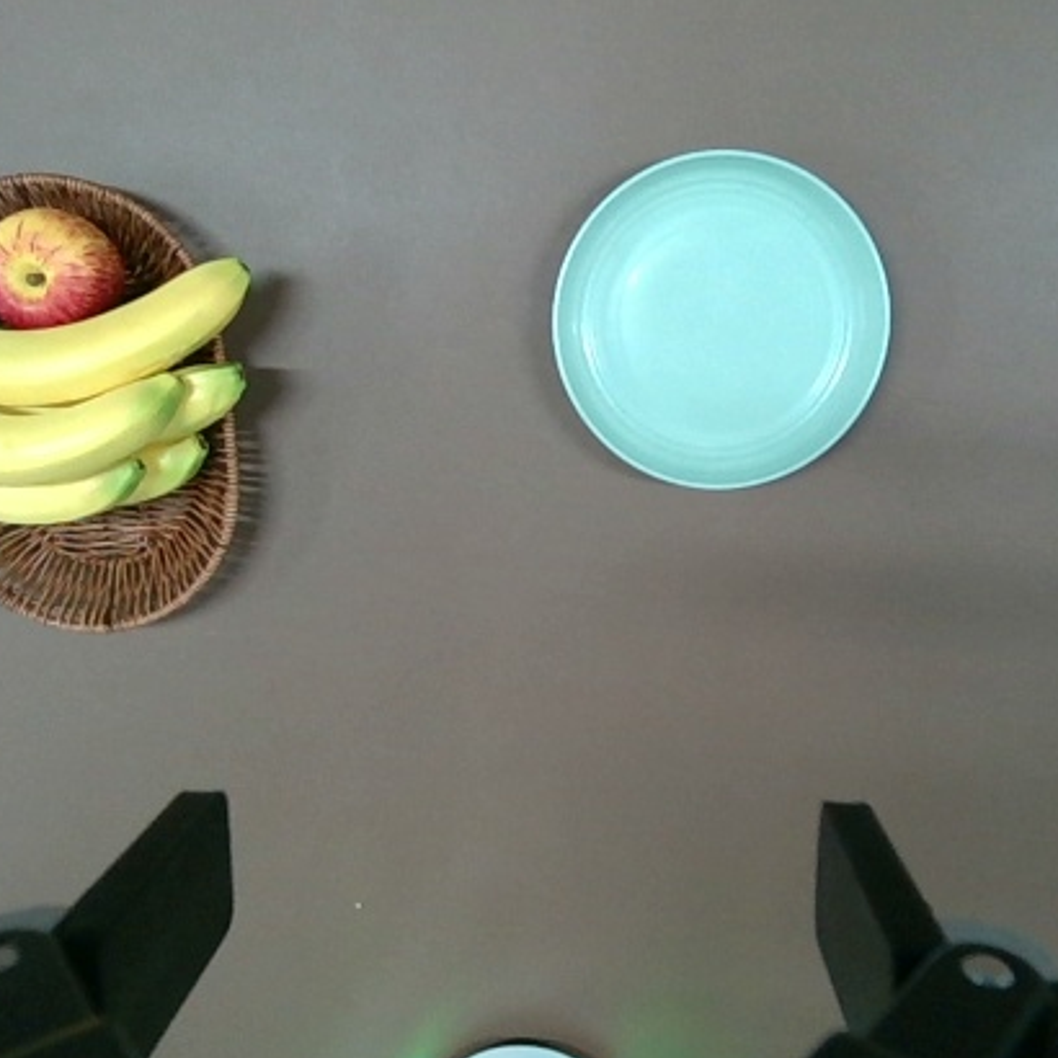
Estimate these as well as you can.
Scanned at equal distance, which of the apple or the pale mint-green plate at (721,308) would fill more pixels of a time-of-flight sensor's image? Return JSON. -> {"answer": "the pale mint-green plate"}
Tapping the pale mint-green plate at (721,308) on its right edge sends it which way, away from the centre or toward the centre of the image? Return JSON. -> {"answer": "toward the centre"}
